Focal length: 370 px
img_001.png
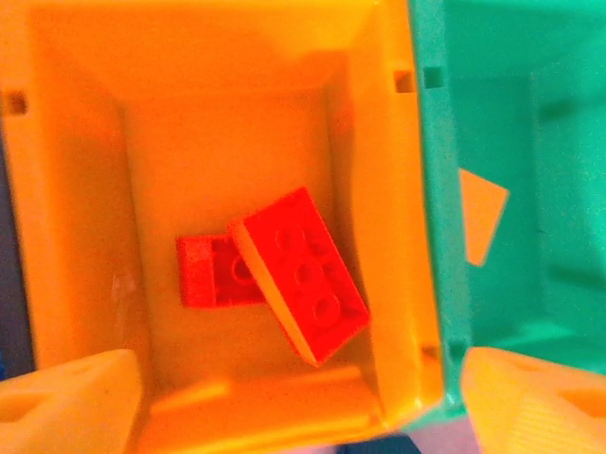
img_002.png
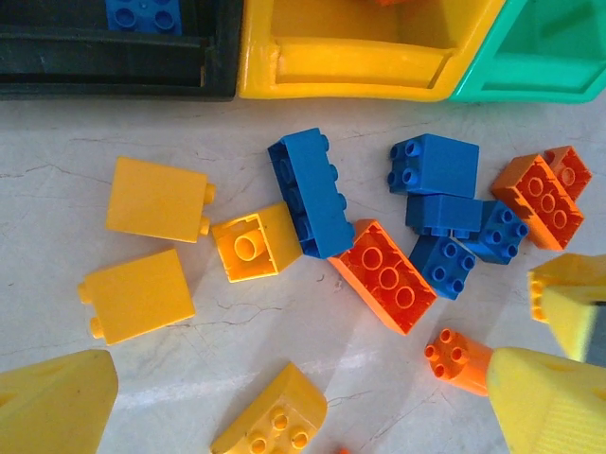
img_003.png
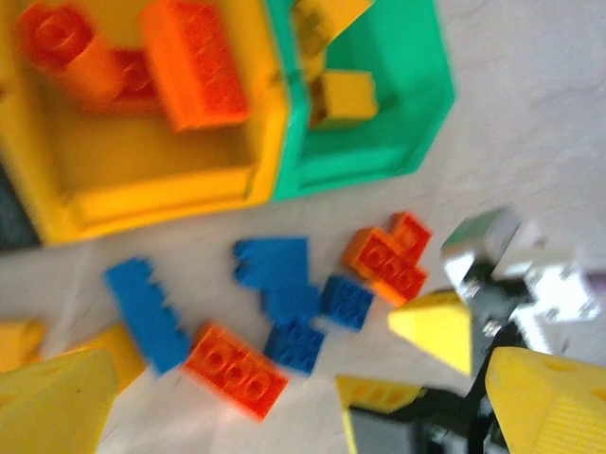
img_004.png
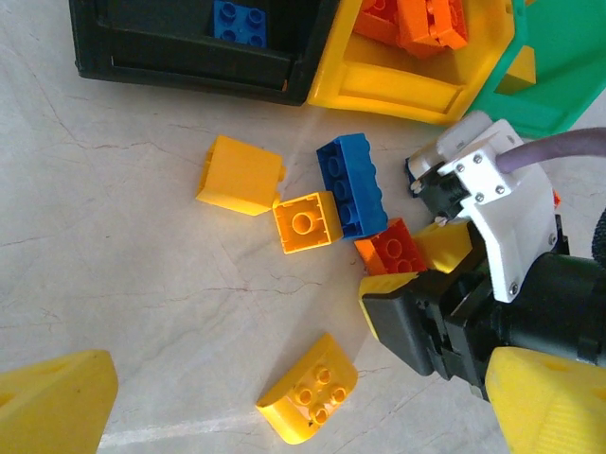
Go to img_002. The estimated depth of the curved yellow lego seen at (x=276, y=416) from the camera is 19.0 cm.
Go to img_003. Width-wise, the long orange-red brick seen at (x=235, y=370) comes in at 3.2 cm.
